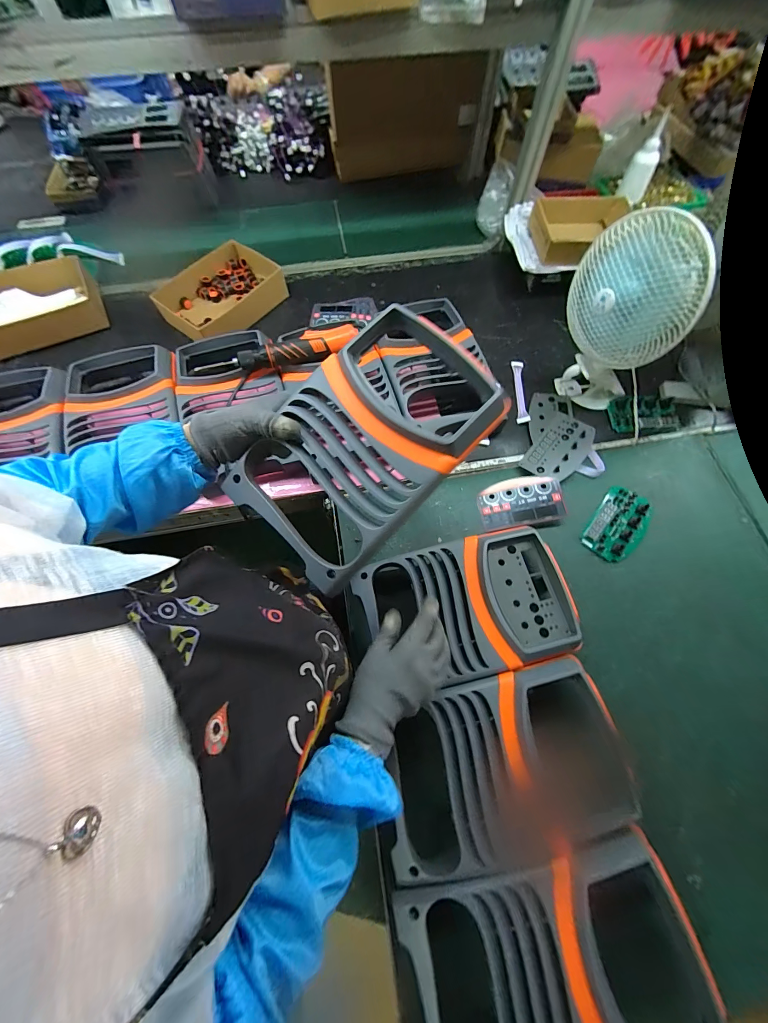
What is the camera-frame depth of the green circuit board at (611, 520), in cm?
61.3
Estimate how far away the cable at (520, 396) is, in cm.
73.8
